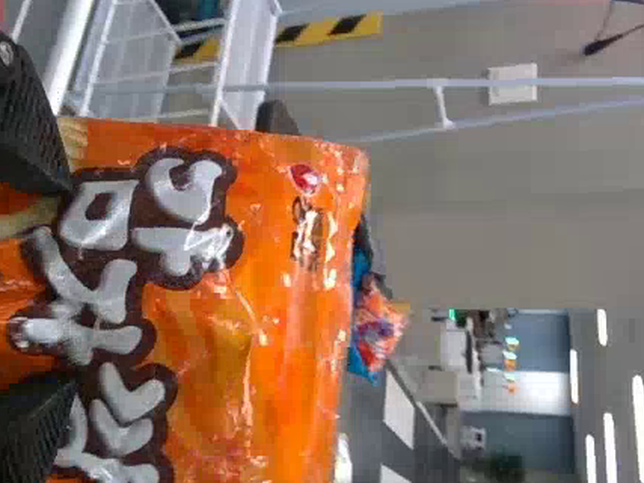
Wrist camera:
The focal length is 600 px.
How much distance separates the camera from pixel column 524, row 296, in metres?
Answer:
About 2.04 meters.
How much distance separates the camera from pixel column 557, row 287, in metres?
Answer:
About 1.94 meters.
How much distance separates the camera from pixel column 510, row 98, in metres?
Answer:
About 1.59 meters.
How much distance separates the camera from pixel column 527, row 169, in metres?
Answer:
About 1.52 meters.
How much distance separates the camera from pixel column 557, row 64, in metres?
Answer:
About 1.63 meters.
